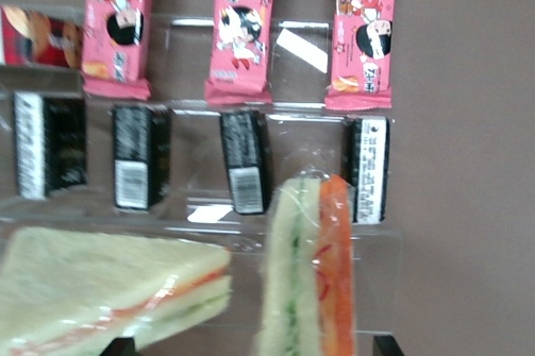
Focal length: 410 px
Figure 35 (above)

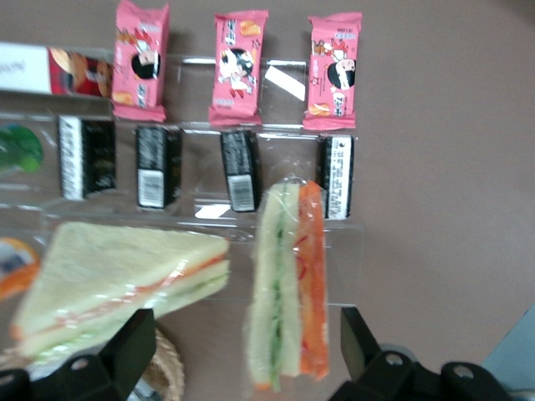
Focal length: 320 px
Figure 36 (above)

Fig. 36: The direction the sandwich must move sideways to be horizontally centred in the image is right.
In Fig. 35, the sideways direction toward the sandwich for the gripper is left.
